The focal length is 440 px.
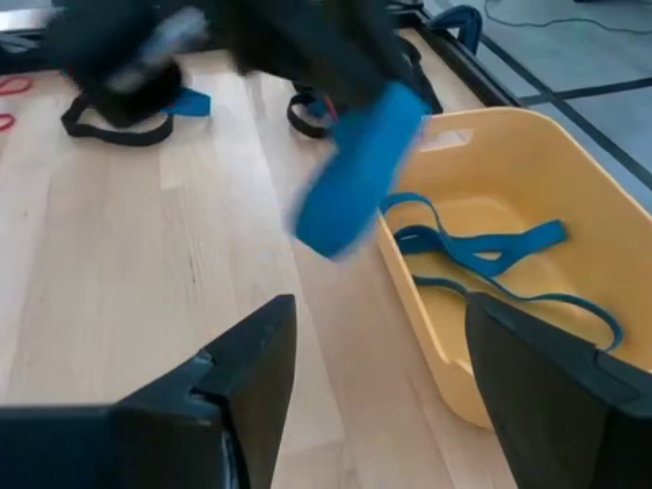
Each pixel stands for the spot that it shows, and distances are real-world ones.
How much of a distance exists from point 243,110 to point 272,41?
0.29 m

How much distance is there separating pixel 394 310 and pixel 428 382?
0.05m

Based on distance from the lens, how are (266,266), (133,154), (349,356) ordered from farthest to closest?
(133,154)
(266,266)
(349,356)

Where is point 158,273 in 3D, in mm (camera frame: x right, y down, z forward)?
(-121, 21, 321)

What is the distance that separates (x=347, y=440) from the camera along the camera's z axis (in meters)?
0.24

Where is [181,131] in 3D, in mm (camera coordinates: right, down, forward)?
(-142, -112, 435)

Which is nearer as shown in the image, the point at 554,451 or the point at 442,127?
the point at 554,451

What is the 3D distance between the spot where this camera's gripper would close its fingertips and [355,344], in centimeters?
18.0

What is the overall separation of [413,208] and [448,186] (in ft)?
0.15

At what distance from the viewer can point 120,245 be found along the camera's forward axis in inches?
13.36

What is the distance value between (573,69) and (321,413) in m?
2.58

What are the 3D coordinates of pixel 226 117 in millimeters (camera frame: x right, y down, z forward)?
(-102, -130, 451)

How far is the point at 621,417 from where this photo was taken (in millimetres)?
54

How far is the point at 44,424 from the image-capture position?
3.5 cm

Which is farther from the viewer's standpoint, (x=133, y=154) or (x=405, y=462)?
(x=133, y=154)

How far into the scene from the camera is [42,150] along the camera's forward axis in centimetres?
41.7

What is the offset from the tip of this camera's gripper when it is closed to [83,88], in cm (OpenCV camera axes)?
(-9.6, -7.1, 4.3)

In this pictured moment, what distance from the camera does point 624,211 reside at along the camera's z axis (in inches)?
10.16

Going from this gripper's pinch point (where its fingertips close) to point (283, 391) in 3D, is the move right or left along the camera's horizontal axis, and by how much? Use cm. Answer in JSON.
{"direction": "left", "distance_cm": 2.1}

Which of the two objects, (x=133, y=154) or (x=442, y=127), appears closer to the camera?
(x=442, y=127)

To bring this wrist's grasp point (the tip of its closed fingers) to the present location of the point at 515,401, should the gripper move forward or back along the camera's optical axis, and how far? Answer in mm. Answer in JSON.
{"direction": "back", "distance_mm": 28}

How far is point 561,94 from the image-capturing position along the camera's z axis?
2.09 m

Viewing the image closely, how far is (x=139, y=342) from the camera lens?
28.5cm

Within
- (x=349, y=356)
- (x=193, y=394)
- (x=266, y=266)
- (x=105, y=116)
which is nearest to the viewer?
(x=193, y=394)

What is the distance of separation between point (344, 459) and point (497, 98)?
37.6 centimetres

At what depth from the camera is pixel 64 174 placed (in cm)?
39.3

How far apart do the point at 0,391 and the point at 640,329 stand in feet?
1.25
